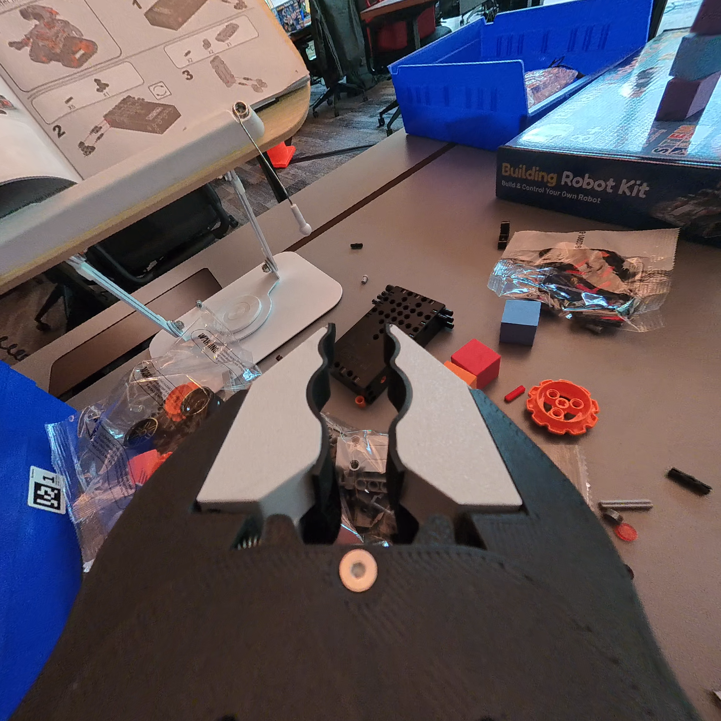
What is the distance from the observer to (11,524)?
0.205 meters

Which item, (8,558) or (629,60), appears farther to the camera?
(629,60)

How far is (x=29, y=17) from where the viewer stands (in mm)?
203

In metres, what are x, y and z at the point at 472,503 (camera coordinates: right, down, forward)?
(0.023, 0.030, 0.063)

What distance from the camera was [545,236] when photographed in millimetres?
301

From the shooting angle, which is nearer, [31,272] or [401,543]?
[401,543]

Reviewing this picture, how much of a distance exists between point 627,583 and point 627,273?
284 mm

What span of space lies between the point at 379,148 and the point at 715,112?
0.462 meters

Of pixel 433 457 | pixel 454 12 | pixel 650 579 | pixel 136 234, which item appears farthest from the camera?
pixel 454 12

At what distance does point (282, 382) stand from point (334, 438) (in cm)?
12.4

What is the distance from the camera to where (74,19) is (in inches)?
8.22

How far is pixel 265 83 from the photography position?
0.771 ft

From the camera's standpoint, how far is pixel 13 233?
18.8 cm

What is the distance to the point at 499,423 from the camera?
0.082 m

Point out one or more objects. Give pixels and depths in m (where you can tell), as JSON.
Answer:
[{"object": "orange gear", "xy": [562, 405], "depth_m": 0.201}, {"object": "blue-grey cube", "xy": [521, 322], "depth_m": 0.228}, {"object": "book stand", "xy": [273, 296], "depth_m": 0.375}, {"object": "orange cube", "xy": [462, 374]}, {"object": "black perforated block", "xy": [409, 312], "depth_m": 0.267}, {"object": "manual", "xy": [116, 58], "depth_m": 0.213}]

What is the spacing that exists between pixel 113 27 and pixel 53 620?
0.401 meters

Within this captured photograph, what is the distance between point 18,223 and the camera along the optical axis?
19.0 centimetres

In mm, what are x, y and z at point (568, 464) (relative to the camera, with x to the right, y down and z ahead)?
(120, 60, 175)
